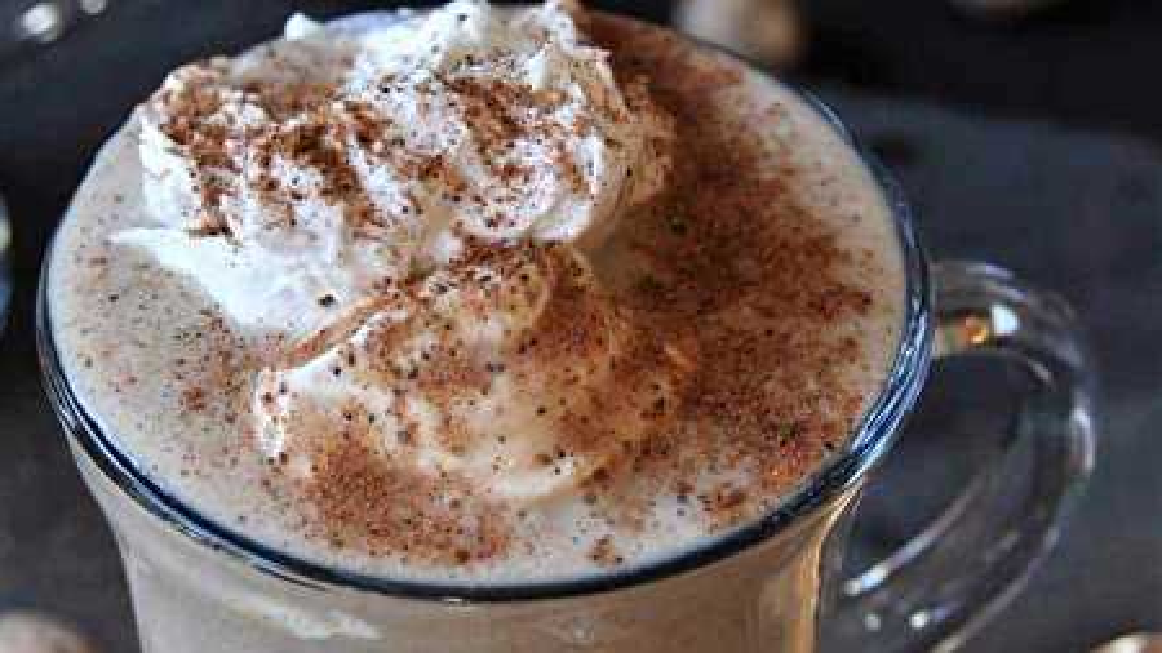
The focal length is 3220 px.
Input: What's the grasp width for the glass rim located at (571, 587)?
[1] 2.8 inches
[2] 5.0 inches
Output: 1
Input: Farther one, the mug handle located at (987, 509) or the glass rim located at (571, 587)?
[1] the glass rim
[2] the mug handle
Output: 2
